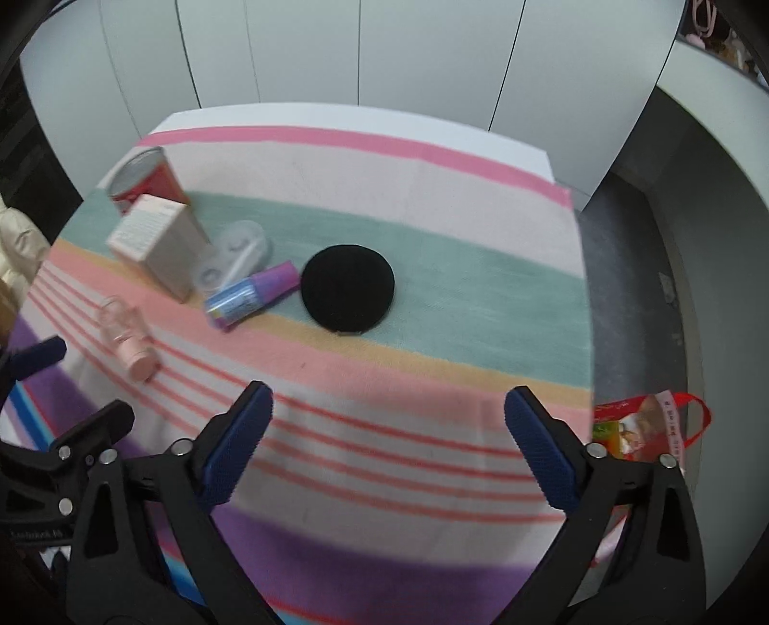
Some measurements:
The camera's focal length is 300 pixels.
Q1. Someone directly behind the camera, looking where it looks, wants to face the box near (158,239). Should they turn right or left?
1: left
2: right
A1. 1

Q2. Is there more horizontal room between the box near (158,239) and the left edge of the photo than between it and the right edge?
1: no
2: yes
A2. 1

